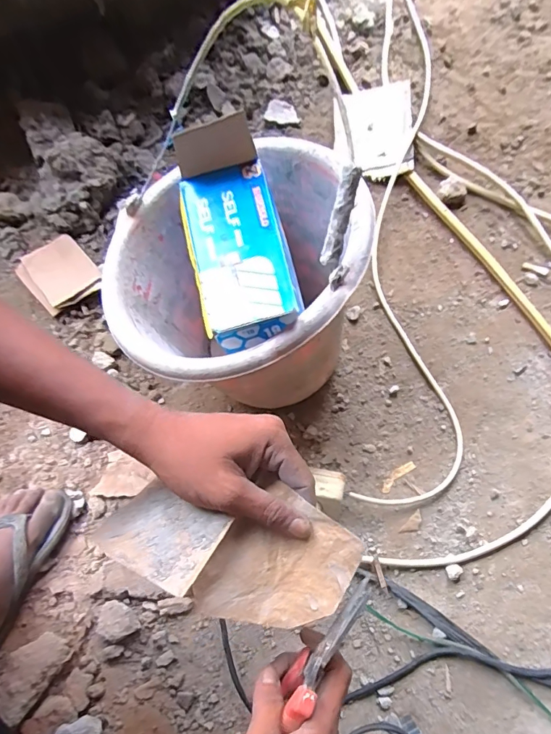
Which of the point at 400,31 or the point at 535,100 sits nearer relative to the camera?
the point at 535,100

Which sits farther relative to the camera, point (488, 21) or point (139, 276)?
point (488, 21)

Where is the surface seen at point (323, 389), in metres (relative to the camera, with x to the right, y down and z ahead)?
(0.071, 0.047, 0.617)

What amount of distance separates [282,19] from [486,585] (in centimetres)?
97.8

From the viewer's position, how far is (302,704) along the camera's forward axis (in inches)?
9.27

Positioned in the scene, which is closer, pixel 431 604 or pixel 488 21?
pixel 431 604

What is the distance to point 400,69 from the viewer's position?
86.9cm

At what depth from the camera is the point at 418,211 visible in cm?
73.2

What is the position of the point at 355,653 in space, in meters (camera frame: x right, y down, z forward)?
(0.099, 0.357, 0.457)

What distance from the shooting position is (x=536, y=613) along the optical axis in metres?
0.444

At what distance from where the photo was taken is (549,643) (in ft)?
1.400

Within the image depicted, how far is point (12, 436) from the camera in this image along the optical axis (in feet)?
2.195

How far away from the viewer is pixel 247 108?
0.869m

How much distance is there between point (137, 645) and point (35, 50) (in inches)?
42.10

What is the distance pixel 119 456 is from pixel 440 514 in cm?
45.3

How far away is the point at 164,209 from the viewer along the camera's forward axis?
1.882 ft

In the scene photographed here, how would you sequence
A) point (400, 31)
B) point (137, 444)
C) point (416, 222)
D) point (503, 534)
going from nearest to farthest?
point (137, 444), point (503, 534), point (416, 222), point (400, 31)

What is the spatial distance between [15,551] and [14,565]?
0.017 metres

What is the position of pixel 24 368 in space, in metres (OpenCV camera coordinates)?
(-0.158, 0.010, 0.301)

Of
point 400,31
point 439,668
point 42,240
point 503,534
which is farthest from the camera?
point 400,31

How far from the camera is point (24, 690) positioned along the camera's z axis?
0.462 meters

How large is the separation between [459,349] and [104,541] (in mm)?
518

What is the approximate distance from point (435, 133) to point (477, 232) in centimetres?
19.2
